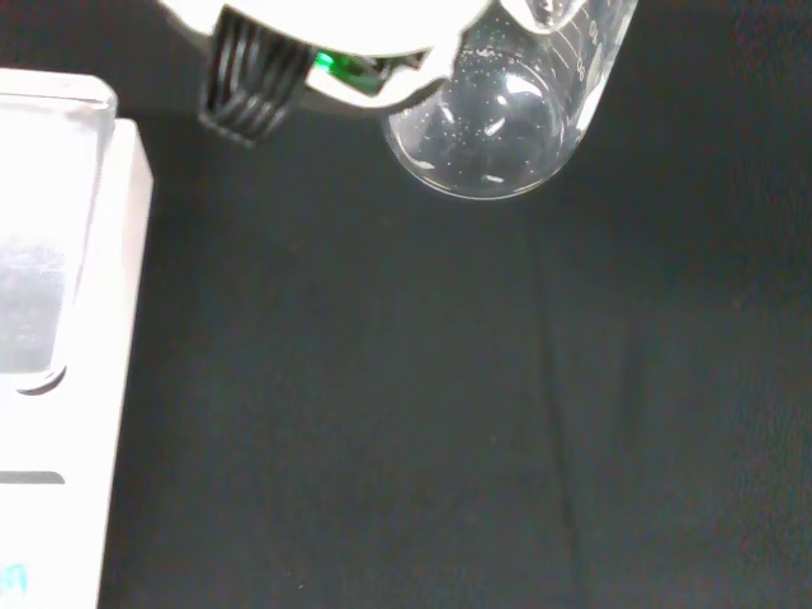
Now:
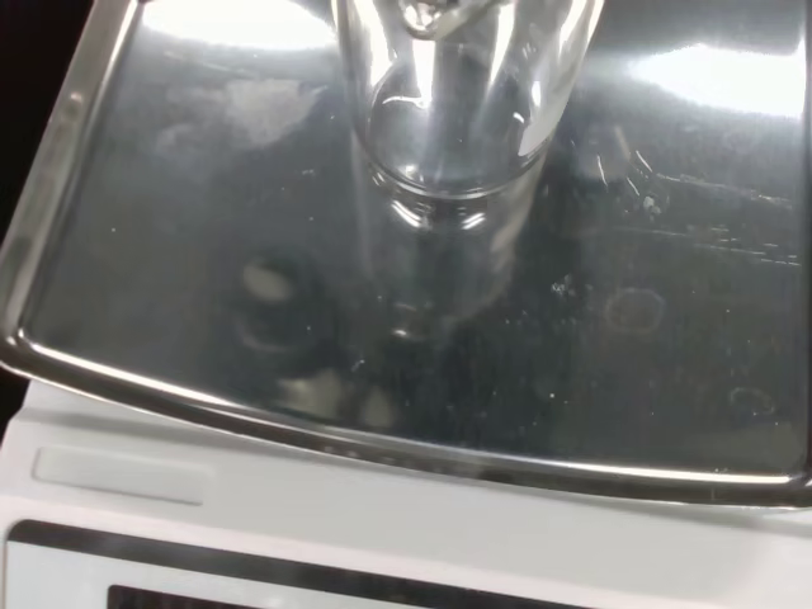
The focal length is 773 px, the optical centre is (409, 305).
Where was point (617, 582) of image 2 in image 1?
out of view
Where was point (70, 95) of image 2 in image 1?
out of view
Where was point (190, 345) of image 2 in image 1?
out of view
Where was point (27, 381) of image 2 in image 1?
out of view
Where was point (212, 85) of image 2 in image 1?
out of view
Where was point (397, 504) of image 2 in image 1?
out of view
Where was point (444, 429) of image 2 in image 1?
out of view
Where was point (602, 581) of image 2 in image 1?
out of view
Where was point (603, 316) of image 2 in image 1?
out of view
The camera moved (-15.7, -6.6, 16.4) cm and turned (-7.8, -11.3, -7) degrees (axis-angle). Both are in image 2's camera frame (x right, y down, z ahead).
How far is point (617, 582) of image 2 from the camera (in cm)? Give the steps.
In image 1: out of view, so can't triangulate
Depth ≈ 16.9 cm
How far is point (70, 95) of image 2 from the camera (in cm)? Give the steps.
In image 1: out of view, so can't triangulate
Depth ≈ 18.7 cm
